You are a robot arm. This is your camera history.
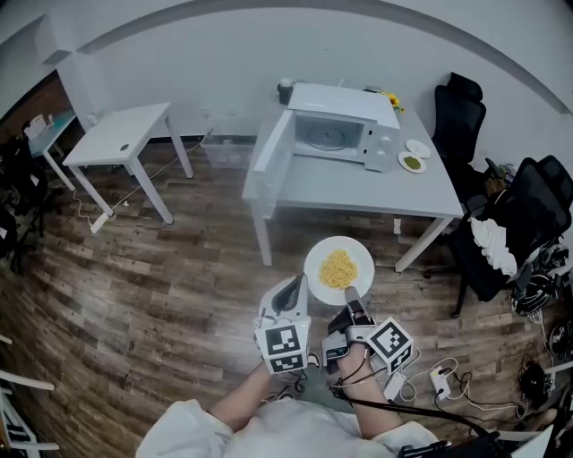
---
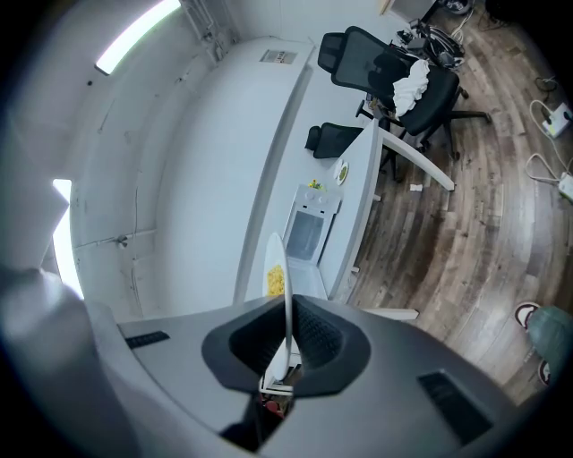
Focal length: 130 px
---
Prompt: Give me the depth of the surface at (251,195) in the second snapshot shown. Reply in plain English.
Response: The image puts the surface at (251,195) in the second snapshot shown at a depth of 1.64 meters.

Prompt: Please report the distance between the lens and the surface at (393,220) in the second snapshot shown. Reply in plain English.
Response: The camera sees the surface at (393,220) in the second snapshot shown at a depth of 1.16 meters.

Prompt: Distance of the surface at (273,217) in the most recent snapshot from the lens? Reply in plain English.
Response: Along the camera's viewing axis, the surface at (273,217) in the most recent snapshot is 1.77 meters out.

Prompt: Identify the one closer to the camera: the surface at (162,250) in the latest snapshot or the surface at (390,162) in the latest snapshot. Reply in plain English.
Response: Of the two, the surface at (162,250) in the latest snapshot and the surface at (390,162) in the latest snapshot, the one nearest the camera is the surface at (390,162) in the latest snapshot.

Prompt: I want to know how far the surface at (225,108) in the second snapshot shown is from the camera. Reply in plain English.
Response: The surface at (225,108) in the second snapshot shown sits 1.49 meters from the camera.

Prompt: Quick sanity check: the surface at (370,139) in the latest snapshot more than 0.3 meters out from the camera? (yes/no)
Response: yes

